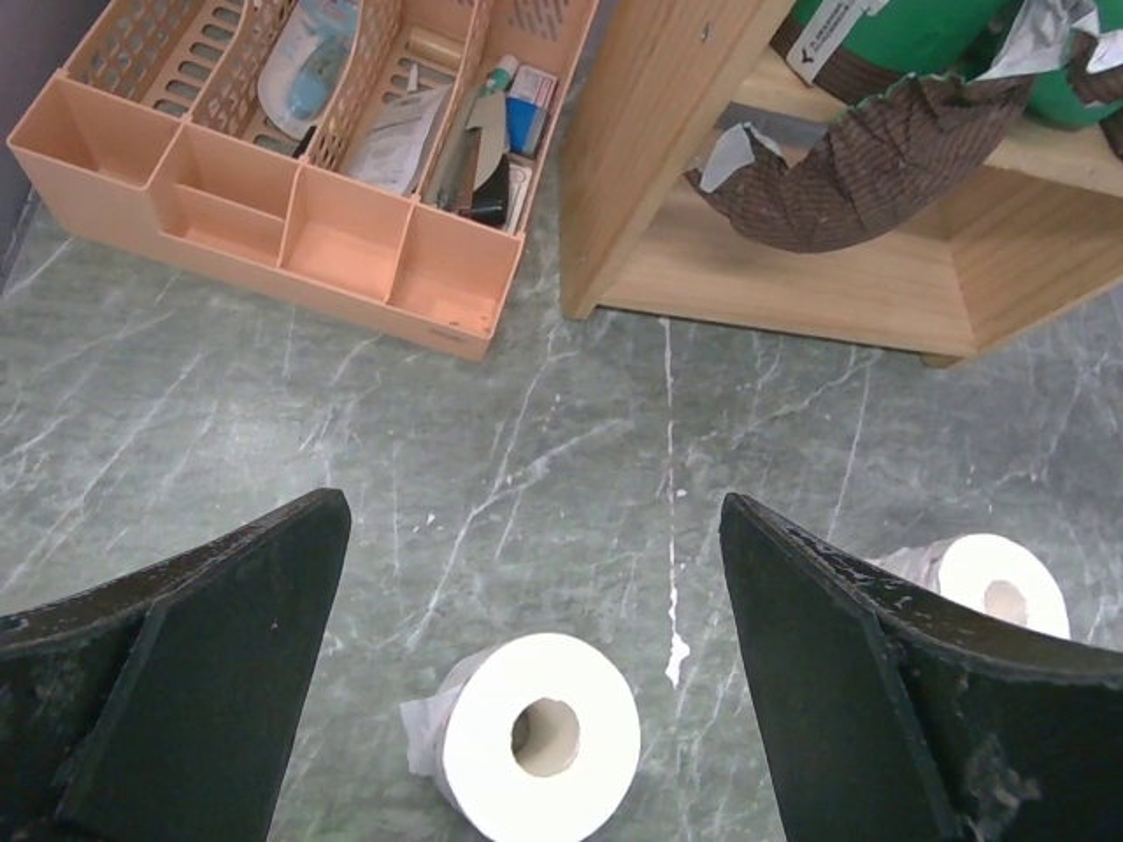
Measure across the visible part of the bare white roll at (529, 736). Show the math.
Physical span ≈ 10.8 cm
Edges: (458, 808), (607, 659)
Span in the image = √((607 − 458)² + (808 − 659)²) = 211 px
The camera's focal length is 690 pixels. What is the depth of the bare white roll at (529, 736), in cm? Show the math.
Distance = focal length × physical span ÷ span in the image = 690 × 10.8 ÷ 211 = 35.3 cm
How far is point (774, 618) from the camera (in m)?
0.110
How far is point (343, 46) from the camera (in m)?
0.579
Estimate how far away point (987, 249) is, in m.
0.631
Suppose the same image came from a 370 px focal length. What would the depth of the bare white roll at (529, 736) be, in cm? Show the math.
Distance = focal length × physical span ÷ span in the image = 370 × 10.8 ÷ 211 = 18.9 cm
